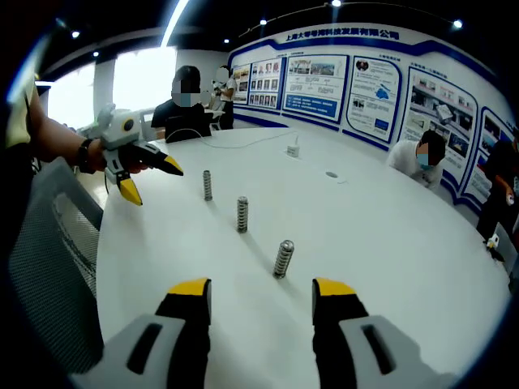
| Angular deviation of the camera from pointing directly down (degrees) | 59 |
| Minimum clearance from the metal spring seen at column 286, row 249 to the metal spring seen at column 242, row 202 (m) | 0.080 |
